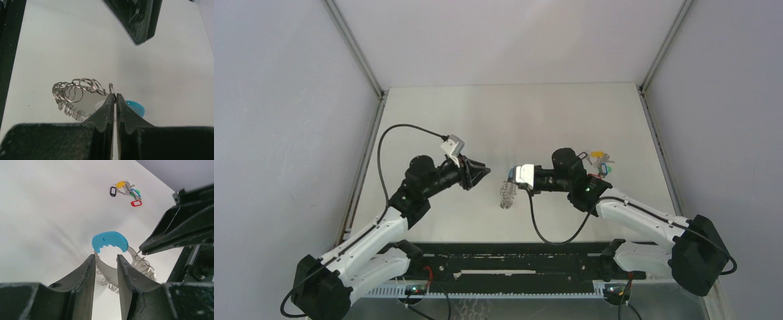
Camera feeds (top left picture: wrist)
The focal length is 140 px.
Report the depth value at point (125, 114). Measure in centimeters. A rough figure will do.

about 9 cm

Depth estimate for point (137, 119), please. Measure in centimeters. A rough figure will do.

about 8 cm

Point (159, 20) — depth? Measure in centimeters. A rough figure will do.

about 52 cm

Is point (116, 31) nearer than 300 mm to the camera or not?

no

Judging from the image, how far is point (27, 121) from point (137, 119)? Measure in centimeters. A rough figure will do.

about 25 cm

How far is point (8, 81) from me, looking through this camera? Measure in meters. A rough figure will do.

about 0.29 m

